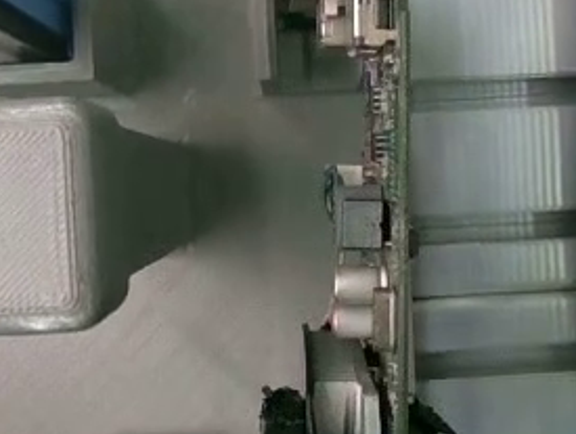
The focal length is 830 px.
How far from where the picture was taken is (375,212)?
0.136 m

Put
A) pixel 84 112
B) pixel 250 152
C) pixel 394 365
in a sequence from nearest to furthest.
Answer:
pixel 84 112 < pixel 394 365 < pixel 250 152

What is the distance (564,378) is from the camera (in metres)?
0.248

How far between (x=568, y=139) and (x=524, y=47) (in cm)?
3.1

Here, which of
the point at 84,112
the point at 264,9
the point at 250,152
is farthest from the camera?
the point at 250,152

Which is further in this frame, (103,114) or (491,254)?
(491,254)

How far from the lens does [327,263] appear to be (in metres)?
0.242

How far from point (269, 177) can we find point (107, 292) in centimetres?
13.6

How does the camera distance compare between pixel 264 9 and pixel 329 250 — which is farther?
pixel 329 250

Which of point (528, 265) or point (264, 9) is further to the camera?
point (528, 265)

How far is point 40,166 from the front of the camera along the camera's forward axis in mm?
100

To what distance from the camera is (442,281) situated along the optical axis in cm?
24.8

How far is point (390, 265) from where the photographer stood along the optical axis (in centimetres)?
13.4

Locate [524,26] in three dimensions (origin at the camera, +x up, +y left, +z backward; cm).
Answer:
(5.7, -7.1, -24.4)

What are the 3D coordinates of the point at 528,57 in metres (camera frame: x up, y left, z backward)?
(0.048, -0.073, -0.244)

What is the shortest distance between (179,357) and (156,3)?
0.338 ft

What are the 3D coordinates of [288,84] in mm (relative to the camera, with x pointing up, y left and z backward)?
(36, 0, -221)

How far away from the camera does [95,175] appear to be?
10.4 centimetres

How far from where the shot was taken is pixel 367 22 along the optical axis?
128mm

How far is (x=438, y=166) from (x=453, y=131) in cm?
1.2

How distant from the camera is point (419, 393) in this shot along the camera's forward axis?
9.84 inches

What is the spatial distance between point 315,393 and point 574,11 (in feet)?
0.529
